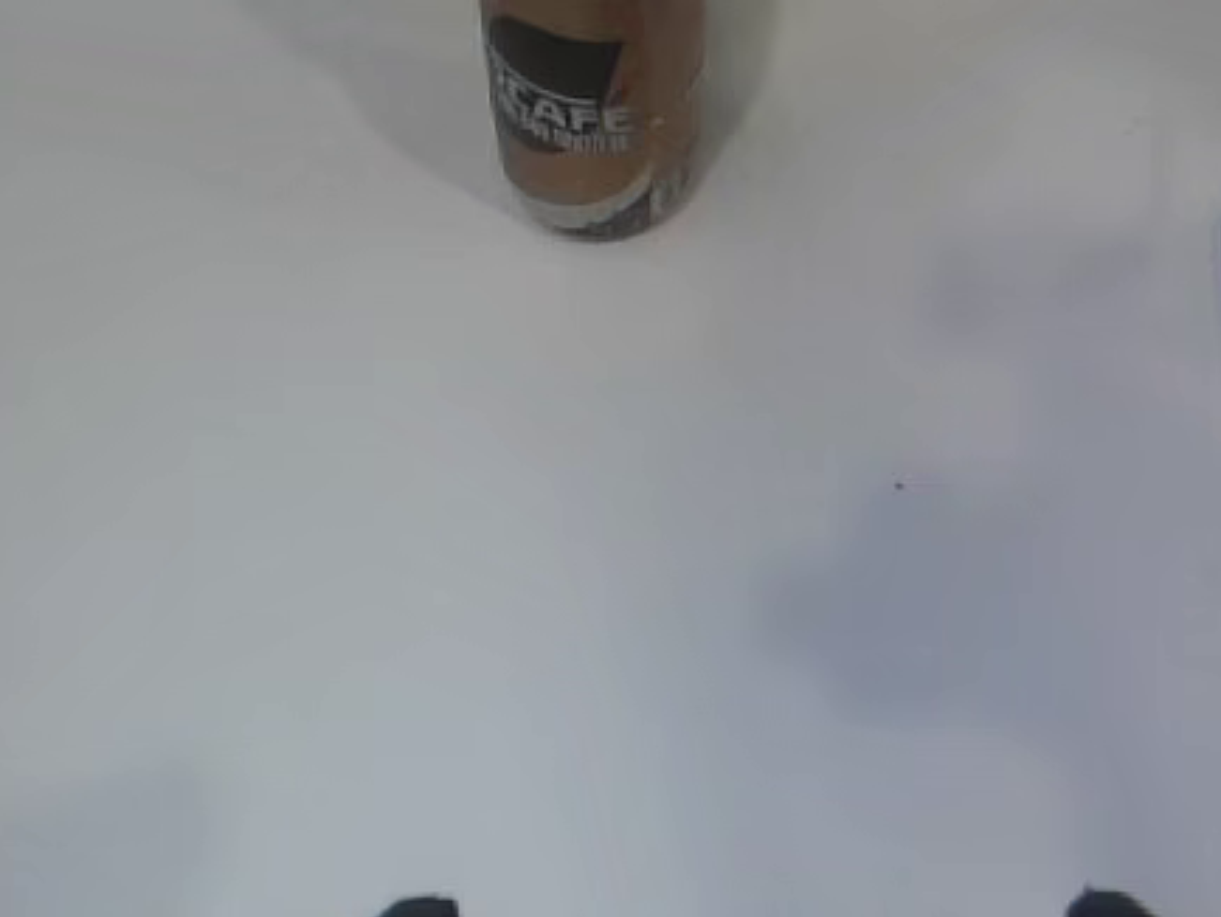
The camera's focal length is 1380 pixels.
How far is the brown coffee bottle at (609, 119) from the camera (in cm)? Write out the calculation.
Real span ≈ 5.3 cm
Edge pixels: (496, 119), (696, 119)
Span in the image = 696 - 496 = 200 px
Depth = focal length × real span / span in the image = 1380 × 5.3 / 200 = 36.6 cm
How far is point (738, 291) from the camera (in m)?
0.409
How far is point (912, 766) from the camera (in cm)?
37.6
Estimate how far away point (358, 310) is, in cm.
39.7
